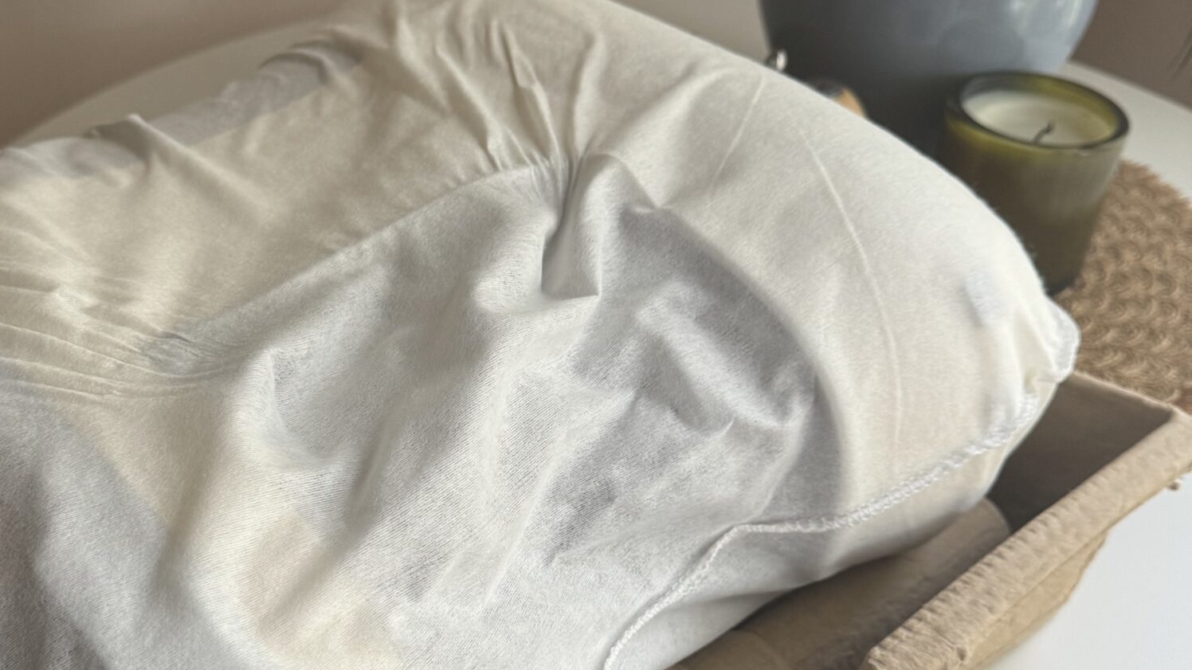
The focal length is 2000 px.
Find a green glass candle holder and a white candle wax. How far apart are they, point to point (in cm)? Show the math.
Green glass candle holder: at (1037, 160), depth ≈ 88.2 cm
White candle wax: at (1036, 115), depth ≈ 94.4 cm
Gap across the image ≈ 3.5 cm
Depth gap = 94.4 - 88.2 = 6.2 cm
Distance = √(gap across the image² + depth gap²) = √(3.5² + 6.2²) = 7.1 cm
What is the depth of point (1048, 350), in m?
0.723
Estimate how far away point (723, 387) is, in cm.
67.8
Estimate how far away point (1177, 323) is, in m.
0.929
